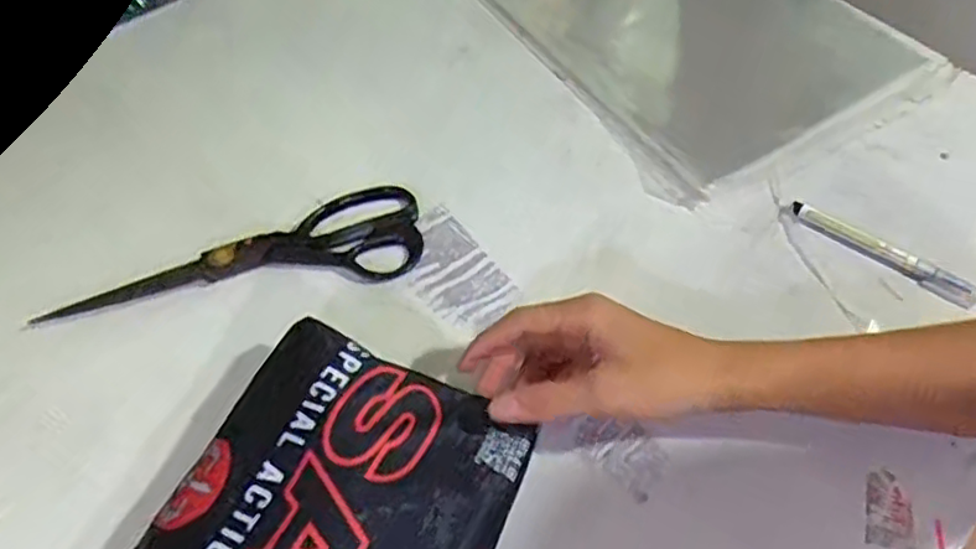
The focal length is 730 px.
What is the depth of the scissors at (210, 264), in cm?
49.8
